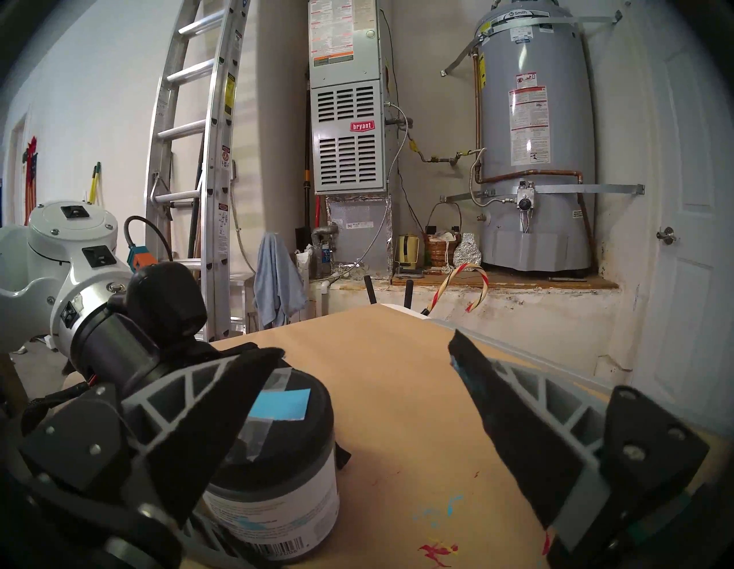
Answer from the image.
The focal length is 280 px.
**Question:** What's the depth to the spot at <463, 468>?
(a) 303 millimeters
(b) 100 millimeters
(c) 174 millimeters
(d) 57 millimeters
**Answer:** c

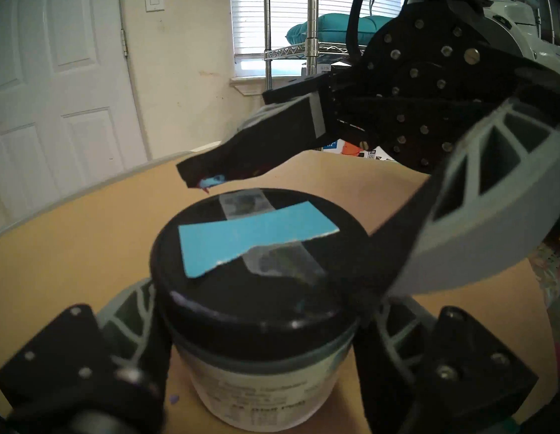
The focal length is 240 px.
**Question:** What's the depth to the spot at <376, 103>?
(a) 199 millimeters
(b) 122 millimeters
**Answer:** b

